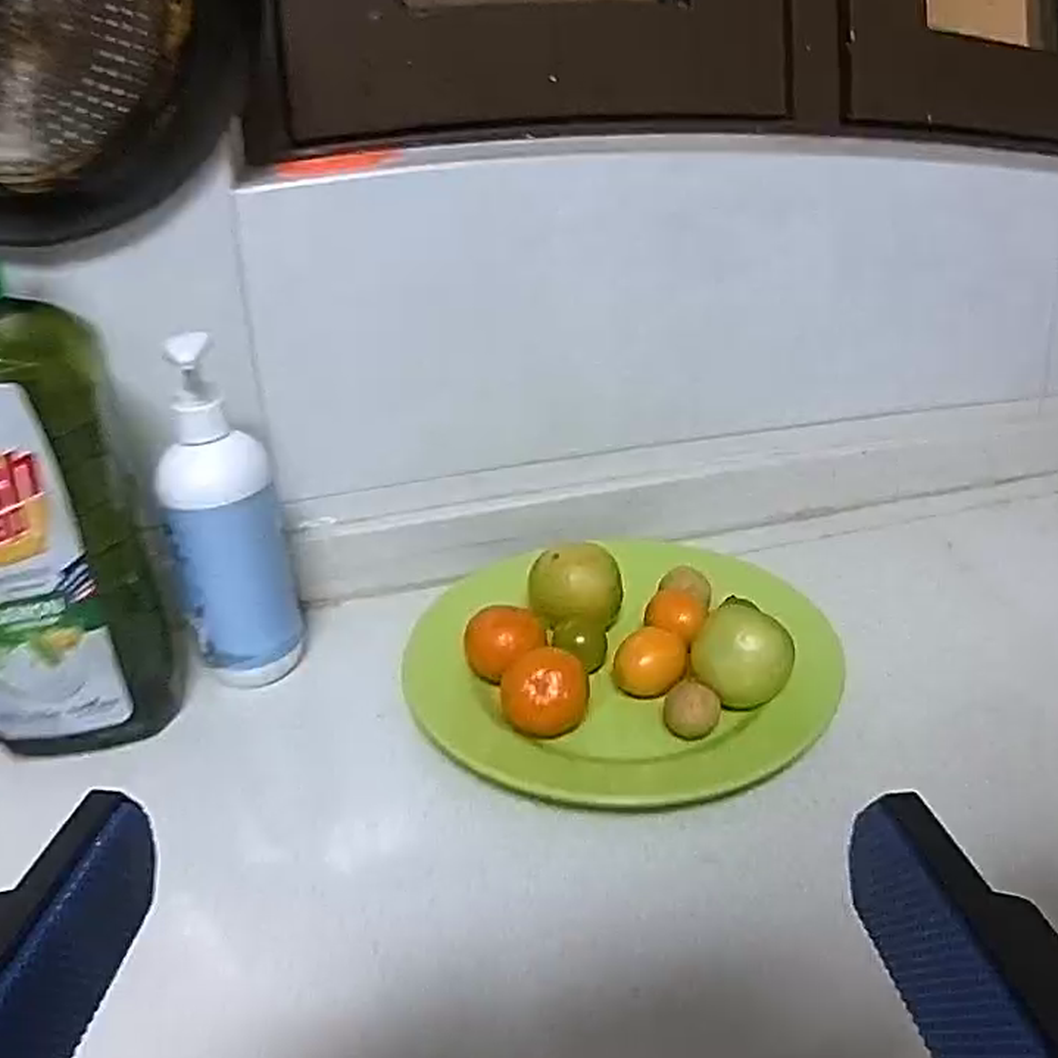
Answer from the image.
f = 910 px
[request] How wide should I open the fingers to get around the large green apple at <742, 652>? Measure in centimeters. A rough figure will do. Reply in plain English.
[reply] The large green apple at <742, 652> is approximately 5 cm in width.
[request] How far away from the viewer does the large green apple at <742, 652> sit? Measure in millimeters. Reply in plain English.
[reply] The depth of the large green apple at <742, 652> is 408 mm.
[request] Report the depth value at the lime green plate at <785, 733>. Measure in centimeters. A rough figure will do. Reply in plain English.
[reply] Looking through the camera, the lime green plate at <785, 733> is about 39 cm away.
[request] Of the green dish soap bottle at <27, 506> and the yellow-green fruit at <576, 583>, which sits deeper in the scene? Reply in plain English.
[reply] Of the green dish soap bottle at <27, 506> and the yellow-green fruit at <576, 583>, the one sitting further away is the yellow-green fruit.
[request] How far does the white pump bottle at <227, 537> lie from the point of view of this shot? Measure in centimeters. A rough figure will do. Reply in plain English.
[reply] The camera is separated from the white pump bottle at <227, 537> by 43 cm.
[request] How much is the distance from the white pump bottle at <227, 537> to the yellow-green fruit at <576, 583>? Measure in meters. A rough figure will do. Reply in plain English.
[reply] The Euclidean distance from the white pump bottle at <227, 537> to the yellow-green fruit at <576, 583> measures 0.18 m.
